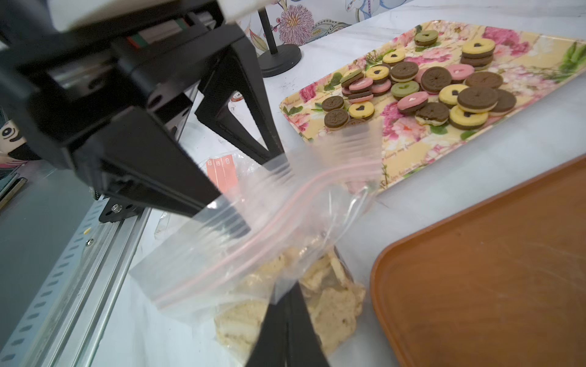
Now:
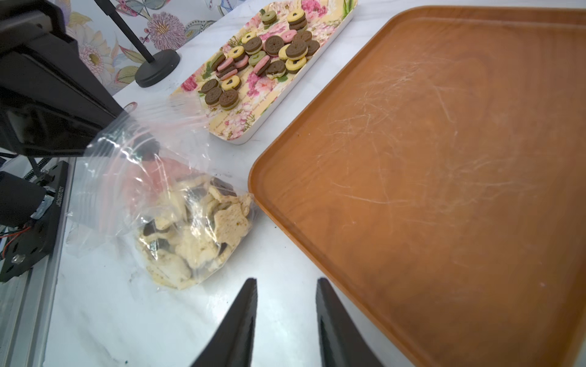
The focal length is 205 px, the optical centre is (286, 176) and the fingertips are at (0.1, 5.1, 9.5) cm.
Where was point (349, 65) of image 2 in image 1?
[582, 161]
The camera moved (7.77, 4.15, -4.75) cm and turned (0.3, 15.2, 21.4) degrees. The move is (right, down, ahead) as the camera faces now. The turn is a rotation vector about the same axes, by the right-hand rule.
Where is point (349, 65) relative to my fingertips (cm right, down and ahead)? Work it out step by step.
In image 1: (582, 161)
Lens distortion: small
With the camera's turn undone = (582, 161) rotated by (-0.3, -15.2, -21.4) degrees = (442, 94)
Shift in x = 442 − 349 = 93 px
Pixels from centre = 442 − 286 = 156 px
Depth = (focal length × move right − pixels from centre × move ahead) ÷ shift = (205 × 7.77 − 156 × (-4.75)) ÷ 93 = (1592.85 − (-741)) ÷ 93 = 2333.85 ÷ 93 = 25.1 cm
Right of the camera ≈ 7.8 cm
Down from the camera ≈ -12.5 cm
From the fingertips = (right, down, depth) − fingertips = (7.8, -12.5, 25.1) − (0.1, 5.1, 9.5) = (7.7, -17.6, 15.6) cm
If I closed now, would that point be between the fingertips? no
